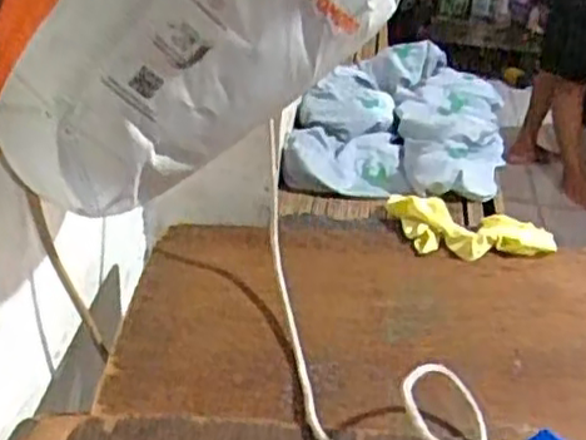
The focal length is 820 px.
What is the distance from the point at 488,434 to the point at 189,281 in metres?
0.358

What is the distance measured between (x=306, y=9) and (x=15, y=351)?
40.7 cm

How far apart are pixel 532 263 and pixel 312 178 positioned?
305 millimetres

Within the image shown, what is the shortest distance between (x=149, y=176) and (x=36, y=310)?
0.260 m

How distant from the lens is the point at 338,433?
69.0cm

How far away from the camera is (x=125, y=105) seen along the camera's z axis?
0.577 metres

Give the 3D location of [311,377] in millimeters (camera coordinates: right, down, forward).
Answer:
(17, 147, 762)

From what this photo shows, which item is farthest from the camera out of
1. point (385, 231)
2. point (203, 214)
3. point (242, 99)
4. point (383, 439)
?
point (203, 214)

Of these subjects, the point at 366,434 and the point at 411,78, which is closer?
the point at 366,434

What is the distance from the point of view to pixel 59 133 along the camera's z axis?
59.1 cm

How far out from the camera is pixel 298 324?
821mm

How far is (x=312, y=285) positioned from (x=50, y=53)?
41.0cm

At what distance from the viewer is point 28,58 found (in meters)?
0.569

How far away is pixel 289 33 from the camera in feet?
1.900

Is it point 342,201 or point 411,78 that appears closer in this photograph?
point 342,201

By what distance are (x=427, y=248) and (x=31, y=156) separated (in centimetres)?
48.6

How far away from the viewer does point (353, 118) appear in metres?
1.187

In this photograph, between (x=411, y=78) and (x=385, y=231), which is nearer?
(x=385, y=231)

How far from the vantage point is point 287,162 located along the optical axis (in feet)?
3.481

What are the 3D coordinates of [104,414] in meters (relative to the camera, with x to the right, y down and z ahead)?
(-0.161, 0.167, 0.720)

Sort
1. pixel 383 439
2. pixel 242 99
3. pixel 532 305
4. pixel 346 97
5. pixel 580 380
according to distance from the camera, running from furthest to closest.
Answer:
1. pixel 346 97
2. pixel 532 305
3. pixel 580 380
4. pixel 383 439
5. pixel 242 99

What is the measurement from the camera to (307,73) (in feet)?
2.001

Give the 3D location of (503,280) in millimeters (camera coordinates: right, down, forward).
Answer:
(237, 68, 905)
